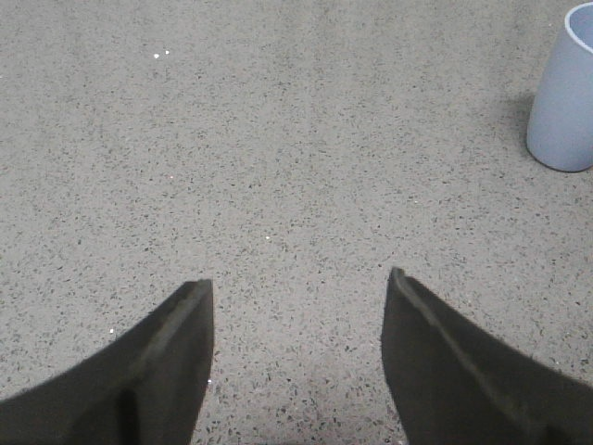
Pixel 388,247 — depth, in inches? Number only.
12.5
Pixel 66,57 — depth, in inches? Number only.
18.2
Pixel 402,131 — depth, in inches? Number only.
15.4
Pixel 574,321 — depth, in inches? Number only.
11.2
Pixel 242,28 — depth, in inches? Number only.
19.4
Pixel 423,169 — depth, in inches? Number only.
14.3
